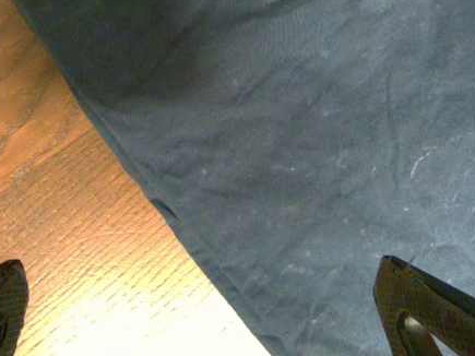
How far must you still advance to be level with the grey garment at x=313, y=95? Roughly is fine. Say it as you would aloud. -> thirteen centimetres
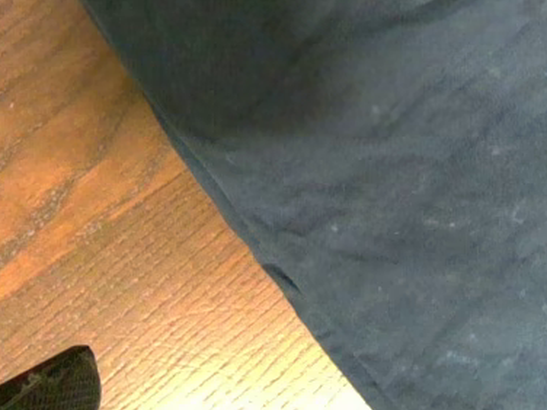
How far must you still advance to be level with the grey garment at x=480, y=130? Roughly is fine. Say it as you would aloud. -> thirteen centimetres
